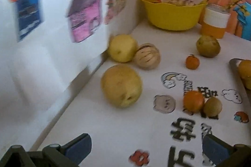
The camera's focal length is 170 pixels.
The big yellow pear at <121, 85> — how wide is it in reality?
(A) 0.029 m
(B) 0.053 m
(B)
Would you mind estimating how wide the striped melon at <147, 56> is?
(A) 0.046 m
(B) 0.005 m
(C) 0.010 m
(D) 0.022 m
(A)
